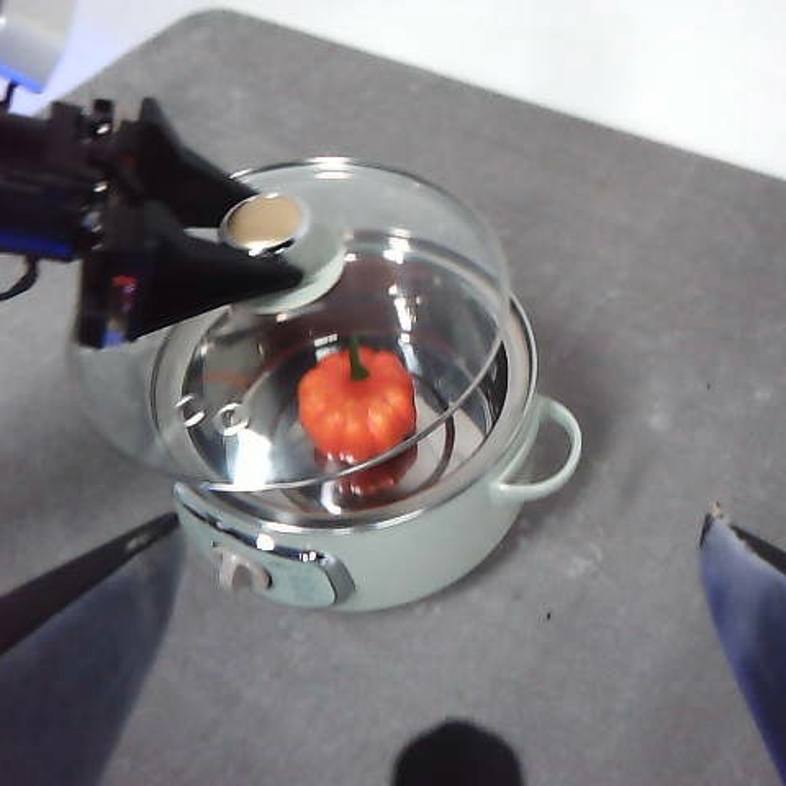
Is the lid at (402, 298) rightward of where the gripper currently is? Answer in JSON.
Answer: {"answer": false}
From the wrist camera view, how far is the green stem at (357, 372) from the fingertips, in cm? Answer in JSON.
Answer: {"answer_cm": 34.8}
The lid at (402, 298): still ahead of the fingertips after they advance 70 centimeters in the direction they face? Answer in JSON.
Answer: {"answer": false}
